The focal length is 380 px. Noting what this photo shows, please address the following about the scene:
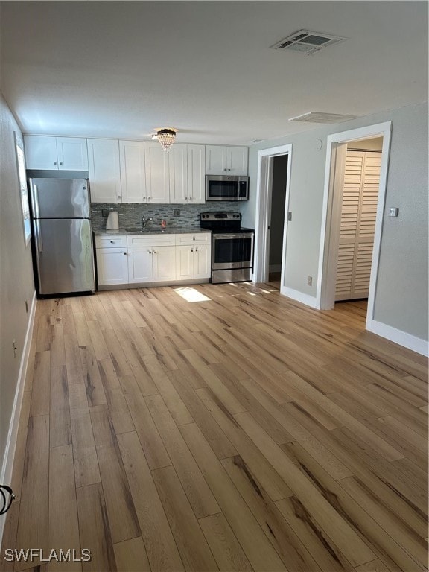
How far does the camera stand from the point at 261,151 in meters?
6.05

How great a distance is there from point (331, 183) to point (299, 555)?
3950 millimetres

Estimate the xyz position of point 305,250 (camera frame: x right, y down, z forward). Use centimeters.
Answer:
(122, -47, 515)

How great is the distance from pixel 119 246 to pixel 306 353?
3383 millimetres

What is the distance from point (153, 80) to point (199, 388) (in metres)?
2.31

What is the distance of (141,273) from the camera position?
6.00m

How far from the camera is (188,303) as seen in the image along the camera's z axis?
528 cm

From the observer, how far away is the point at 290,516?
1777 millimetres

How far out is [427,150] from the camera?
3342 millimetres

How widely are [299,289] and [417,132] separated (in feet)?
8.18

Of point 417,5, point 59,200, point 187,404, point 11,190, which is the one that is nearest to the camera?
point 417,5

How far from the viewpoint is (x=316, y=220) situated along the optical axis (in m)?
4.88

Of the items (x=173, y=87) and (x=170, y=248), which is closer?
(x=173, y=87)

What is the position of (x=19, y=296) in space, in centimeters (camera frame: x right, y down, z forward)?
(-166, 9, 328)

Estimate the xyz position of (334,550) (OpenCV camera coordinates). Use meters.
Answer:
(0.50, 1.11, 1.61)

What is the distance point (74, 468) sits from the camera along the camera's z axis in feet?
6.79

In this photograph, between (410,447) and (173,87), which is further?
(173,87)

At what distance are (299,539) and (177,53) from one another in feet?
8.57

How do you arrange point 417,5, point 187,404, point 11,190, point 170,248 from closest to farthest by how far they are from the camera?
point 417,5, point 187,404, point 11,190, point 170,248

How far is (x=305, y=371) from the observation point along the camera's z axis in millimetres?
3230

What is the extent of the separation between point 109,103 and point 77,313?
2.46 meters

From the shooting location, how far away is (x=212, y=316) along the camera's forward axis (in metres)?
4.70
